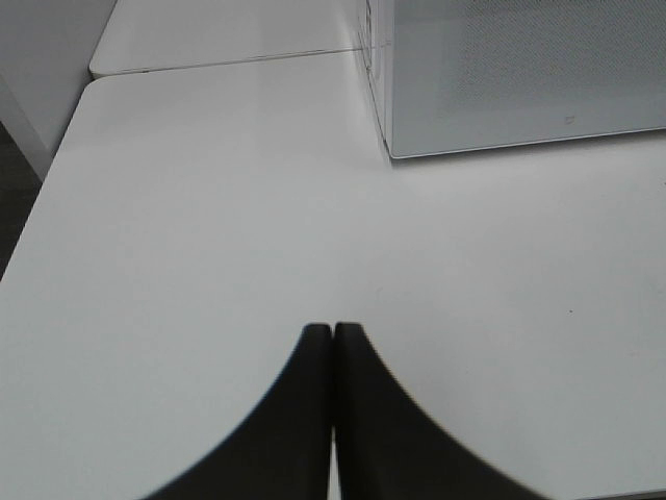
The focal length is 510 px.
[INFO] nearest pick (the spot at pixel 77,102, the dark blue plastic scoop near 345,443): No dark blue plastic scoop visible
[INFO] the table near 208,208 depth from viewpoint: 19.8 inches
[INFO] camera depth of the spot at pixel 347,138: 22.1 inches
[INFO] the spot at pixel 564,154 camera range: 20.2 inches
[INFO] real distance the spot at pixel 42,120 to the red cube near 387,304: No red cube visible
